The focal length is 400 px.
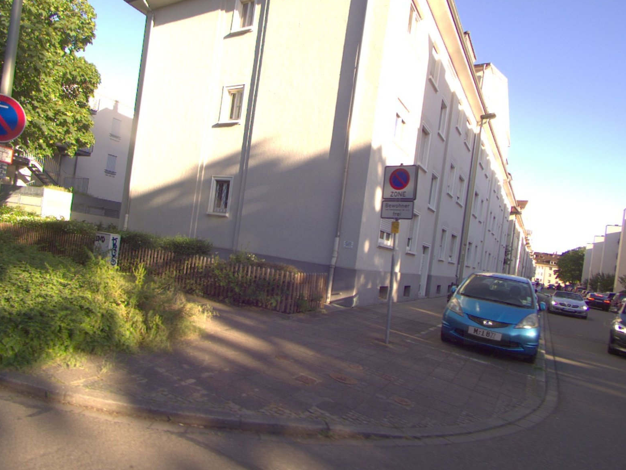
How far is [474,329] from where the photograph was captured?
736cm

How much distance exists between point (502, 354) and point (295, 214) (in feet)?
21.3

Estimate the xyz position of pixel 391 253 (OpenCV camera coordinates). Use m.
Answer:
(2.56, 0.60, 13.20)

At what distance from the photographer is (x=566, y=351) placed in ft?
32.4

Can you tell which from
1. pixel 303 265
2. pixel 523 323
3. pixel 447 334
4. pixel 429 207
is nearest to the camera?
pixel 523 323

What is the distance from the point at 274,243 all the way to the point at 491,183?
24769 millimetres

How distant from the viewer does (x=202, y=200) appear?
1395 centimetres

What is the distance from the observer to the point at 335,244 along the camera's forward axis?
1099 cm

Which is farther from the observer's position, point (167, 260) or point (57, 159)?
point (57, 159)

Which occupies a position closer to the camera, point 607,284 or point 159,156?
point 159,156

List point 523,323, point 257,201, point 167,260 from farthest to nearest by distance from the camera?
point 257,201 > point 167,260 > point 523,323

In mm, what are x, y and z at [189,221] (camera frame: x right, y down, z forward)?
(-4445, -465, 14073)

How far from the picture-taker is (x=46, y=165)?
2791 cm

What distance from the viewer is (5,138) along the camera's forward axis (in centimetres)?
492

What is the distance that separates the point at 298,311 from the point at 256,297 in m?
0.95

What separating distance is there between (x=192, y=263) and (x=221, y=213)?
4.27 metres

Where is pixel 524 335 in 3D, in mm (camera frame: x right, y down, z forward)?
(3707, 1698, 7118)

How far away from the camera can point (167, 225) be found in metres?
14.6

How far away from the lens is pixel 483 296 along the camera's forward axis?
31.0 ft

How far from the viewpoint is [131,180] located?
1570 cm

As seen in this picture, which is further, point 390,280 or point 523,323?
point 390,280

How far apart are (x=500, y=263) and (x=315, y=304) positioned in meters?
43.1

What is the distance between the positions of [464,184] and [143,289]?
20.7 metres
